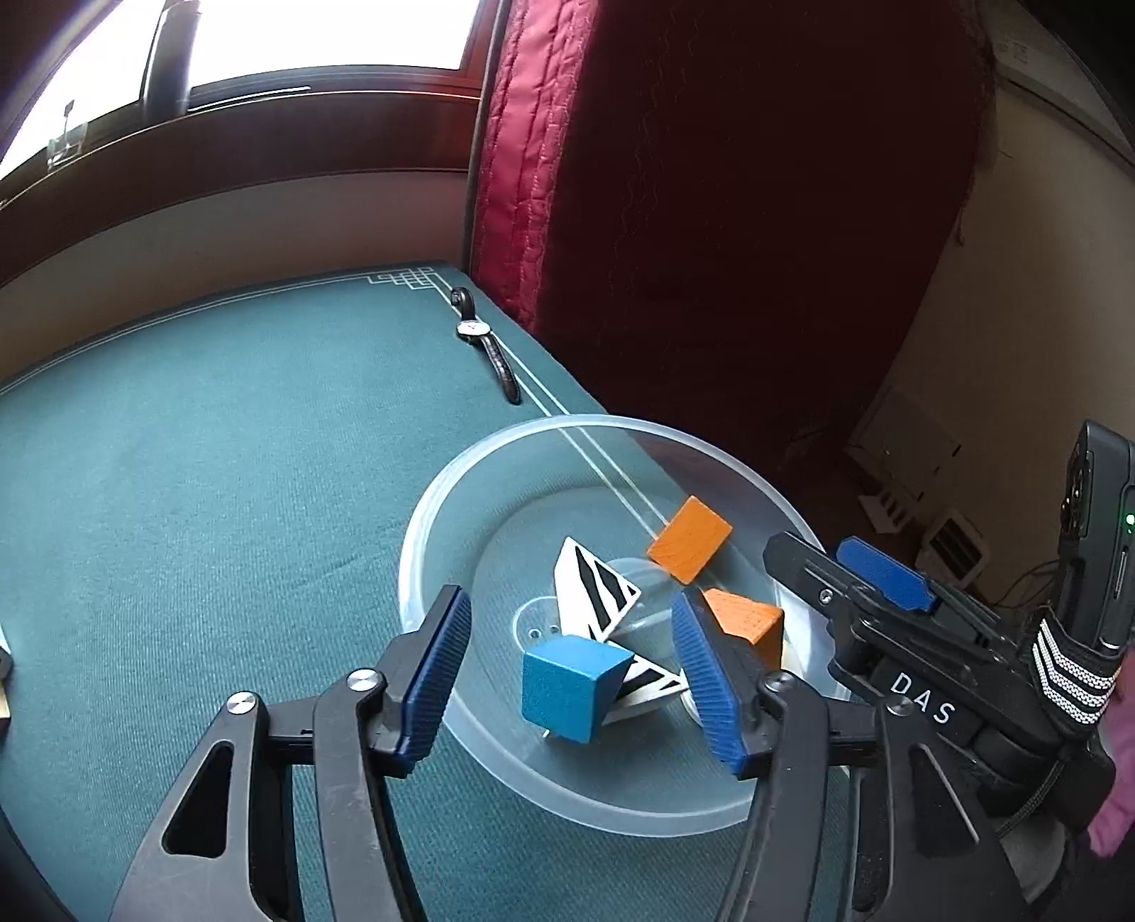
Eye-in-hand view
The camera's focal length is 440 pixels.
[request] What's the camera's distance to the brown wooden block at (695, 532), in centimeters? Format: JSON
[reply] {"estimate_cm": 23.3}
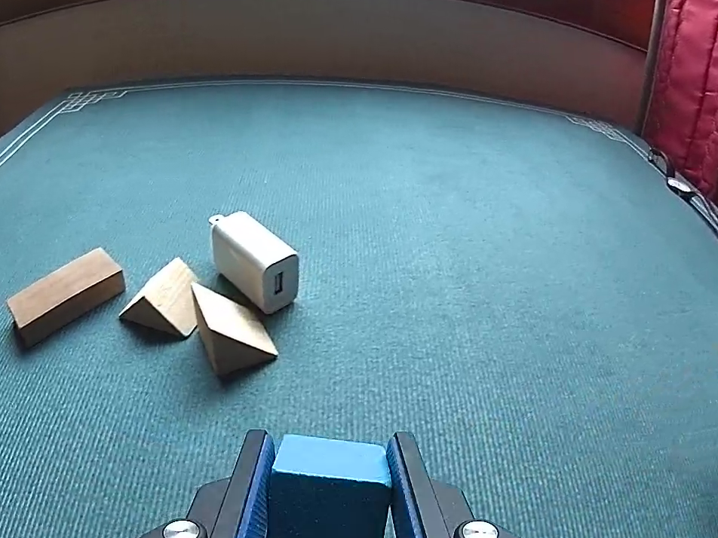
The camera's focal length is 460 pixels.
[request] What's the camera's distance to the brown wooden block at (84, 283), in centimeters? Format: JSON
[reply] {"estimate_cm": 20.2}
